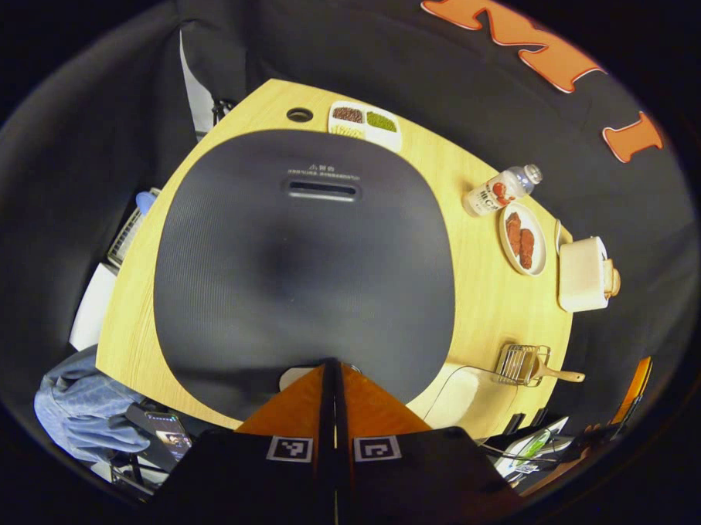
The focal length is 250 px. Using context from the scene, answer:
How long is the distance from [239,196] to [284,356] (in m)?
0.12

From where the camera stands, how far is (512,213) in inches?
20.66

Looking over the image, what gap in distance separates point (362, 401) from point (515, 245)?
1.859 ft

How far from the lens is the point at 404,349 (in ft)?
0.52

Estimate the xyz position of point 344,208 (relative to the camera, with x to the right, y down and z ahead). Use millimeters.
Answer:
(-4, -42, 168)

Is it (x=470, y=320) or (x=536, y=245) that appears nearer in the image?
(x=470, y=320)

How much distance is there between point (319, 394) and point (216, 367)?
0.07 meters

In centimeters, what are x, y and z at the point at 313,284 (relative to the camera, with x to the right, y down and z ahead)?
(-2.3, 1.6, 15.1)

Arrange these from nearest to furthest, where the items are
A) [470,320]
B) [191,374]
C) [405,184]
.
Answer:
[191,374], [405,184], [470,320]

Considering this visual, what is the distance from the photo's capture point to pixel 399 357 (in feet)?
0.51

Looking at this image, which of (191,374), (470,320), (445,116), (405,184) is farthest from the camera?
(445,116)

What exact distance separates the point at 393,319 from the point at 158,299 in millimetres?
155

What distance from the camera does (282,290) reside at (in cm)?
14.5

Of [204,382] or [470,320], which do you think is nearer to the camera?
[204,382]

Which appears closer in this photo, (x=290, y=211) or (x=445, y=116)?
(x=290, y=211)

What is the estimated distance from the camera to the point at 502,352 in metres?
0.42

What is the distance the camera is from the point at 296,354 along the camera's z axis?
0.14m

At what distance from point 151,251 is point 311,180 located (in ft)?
0.89

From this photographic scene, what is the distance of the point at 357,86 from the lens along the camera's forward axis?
0.50 m

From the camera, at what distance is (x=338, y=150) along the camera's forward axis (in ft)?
0.58

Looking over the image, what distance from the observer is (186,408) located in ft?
0.71

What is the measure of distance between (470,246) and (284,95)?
21.73 inches

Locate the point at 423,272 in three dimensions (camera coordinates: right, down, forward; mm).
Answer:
(54, 8, 176)
